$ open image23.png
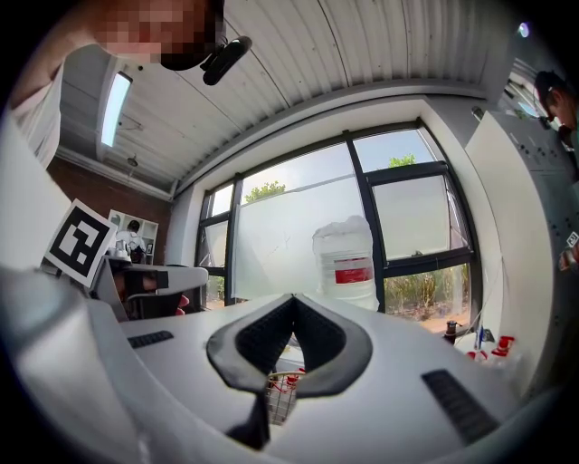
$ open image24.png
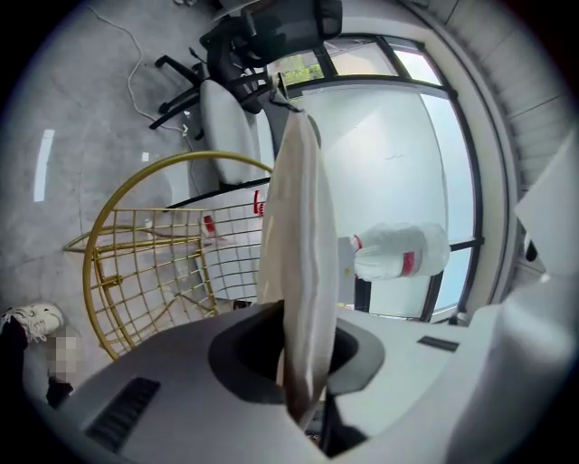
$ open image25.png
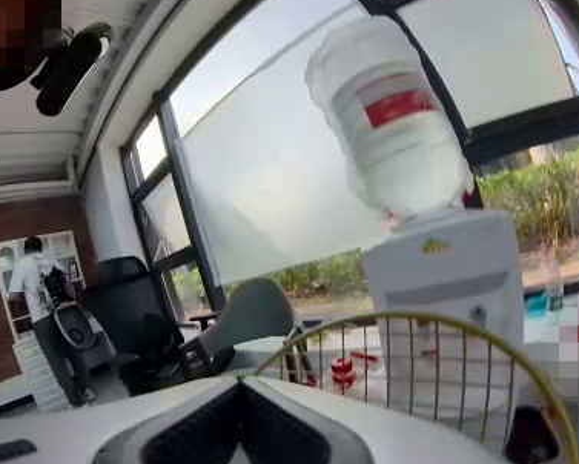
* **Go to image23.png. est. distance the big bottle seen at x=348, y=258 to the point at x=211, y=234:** 221 cm
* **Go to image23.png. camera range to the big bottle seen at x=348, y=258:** 50 cm
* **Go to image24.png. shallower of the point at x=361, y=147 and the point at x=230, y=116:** the point at x=230, y=116
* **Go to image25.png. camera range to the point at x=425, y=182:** 44 cm
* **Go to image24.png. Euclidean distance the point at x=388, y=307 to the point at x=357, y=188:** 122 cm
